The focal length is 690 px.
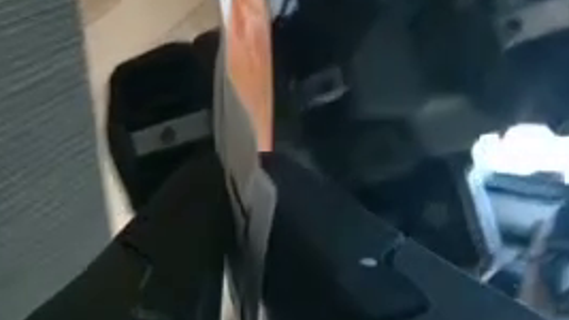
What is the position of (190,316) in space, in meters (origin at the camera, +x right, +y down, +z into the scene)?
(-0.008, 0.014, 0.062)

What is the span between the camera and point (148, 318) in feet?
0.199

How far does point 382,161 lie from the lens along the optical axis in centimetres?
24.0

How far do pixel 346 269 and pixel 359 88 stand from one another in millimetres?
147

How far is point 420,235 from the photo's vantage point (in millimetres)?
248

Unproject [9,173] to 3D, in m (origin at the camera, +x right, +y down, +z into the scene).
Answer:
(-0.178, 0.010, 0.435)

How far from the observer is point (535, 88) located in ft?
0.711

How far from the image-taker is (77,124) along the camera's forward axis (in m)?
0.486

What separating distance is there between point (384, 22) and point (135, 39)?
358mm

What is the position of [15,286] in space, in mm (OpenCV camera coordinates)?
(-180, 85, 459)

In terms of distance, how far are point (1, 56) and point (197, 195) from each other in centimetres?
36.6

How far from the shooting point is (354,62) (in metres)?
0.214

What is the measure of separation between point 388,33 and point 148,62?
0.086m

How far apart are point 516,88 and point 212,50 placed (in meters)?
0.091

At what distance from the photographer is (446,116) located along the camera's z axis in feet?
0.704

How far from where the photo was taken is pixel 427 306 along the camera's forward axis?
67 mm

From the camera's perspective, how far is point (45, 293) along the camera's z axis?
487 mm
